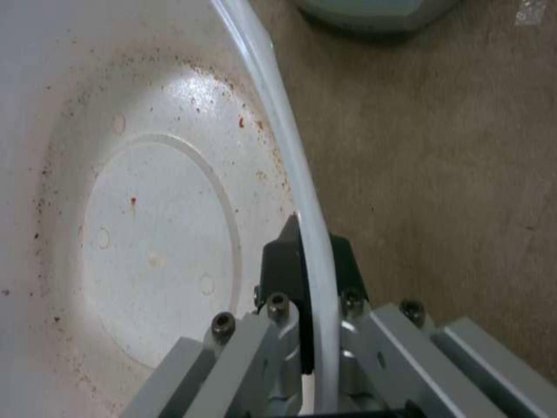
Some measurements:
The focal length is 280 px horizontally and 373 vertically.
Depth-wise, which is further back, the spot at [422, 226] or the spot at [127, 69]?
the spot at [422, 226]

Estimate the camera's range to the spot at [82, 342]. Report lengths in metres. Roughly is fine.
about 0.17 m

What's the distance to the spot at [159, 135] from the camera position? Report lengths in metres. Roughly is fine.
about 0.17 m

